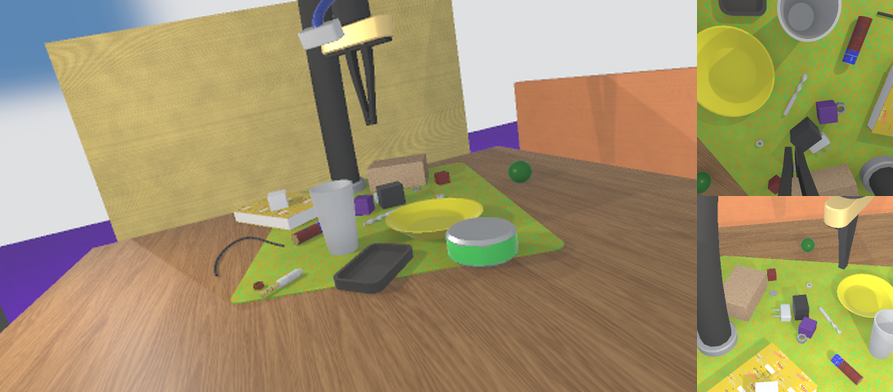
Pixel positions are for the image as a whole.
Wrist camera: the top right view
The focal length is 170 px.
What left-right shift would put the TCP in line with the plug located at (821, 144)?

2.5in right

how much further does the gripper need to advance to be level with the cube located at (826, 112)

around 5.2in

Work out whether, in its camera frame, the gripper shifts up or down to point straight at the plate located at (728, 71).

up

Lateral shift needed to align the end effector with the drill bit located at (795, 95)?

0.6in right

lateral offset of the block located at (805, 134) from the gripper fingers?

1.2in right

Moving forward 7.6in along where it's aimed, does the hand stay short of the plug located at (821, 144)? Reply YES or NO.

NO

